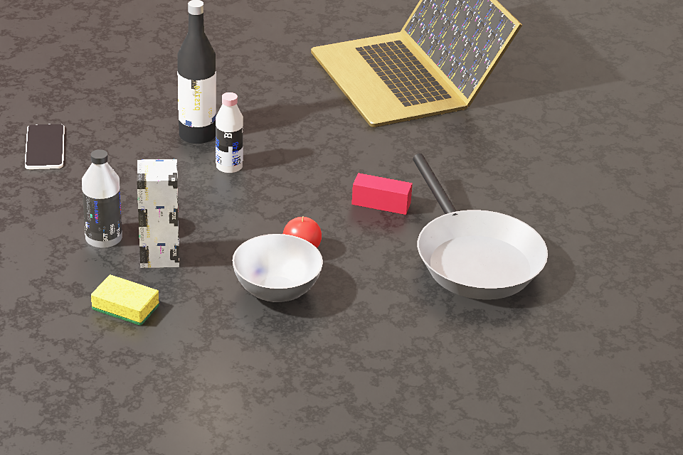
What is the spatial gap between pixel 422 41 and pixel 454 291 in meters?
0.87

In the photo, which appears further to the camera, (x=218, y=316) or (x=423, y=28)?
(x=423, y=28)

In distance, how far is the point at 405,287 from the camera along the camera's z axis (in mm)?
2880

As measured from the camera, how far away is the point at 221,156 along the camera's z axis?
3135mm

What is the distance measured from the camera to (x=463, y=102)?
3.38 metres

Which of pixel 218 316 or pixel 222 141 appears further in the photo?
pixel 222 141

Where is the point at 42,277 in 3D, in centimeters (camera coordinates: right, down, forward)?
(-53.9, 9.0, 285.8)

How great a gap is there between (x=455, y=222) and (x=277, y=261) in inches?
14.00

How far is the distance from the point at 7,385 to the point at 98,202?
1.359 ft

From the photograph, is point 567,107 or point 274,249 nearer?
point 274,249

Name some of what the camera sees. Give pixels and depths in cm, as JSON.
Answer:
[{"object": "box", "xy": [158, 212], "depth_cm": 282.3}, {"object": "sponge", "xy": [124, 300], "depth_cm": 276.0}]

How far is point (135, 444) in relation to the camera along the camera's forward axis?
8.278ft

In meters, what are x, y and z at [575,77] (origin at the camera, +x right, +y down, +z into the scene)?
(0.519, -0.332, 3.514)

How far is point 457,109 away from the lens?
11.072 feet

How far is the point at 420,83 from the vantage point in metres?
3.44

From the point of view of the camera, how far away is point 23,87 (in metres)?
3.38

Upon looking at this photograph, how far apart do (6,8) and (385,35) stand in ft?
2.87

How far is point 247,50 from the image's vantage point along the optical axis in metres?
3.55
